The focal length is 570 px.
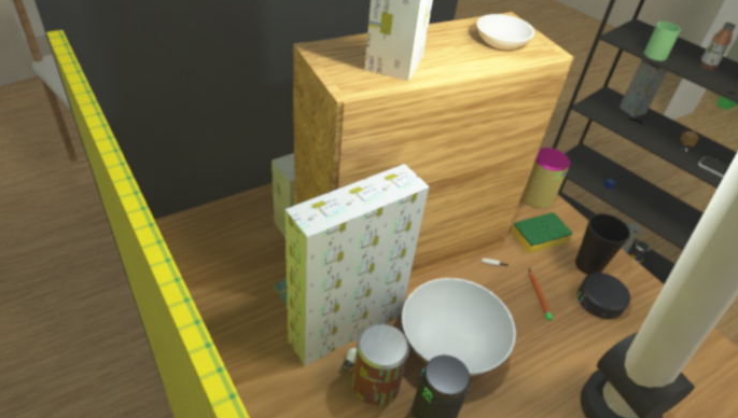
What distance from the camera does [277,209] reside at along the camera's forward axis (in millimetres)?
1053

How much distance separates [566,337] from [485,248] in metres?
0.217

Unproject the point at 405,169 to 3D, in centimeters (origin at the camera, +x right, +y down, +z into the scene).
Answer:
(5.1, -5.4, 78.3)

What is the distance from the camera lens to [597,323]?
3.238ft

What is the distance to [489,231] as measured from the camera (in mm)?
1038

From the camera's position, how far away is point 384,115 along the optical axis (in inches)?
28.78

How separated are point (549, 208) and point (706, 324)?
0.585 meters

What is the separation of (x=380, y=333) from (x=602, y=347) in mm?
411

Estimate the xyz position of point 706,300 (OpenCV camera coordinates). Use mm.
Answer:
(357, 96, 596)

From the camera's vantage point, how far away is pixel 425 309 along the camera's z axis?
3.109 feet

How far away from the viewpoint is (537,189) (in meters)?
1.161

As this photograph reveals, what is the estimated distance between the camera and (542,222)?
1.124 m

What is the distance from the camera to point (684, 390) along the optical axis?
0.752 metres

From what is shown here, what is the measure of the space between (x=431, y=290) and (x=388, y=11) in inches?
18.32

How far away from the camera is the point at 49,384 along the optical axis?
5.407ft

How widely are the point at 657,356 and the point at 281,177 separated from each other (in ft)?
2.056

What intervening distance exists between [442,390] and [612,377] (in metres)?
0.256

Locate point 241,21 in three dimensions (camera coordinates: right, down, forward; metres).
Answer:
(-0.240, -0.355, 1.076)
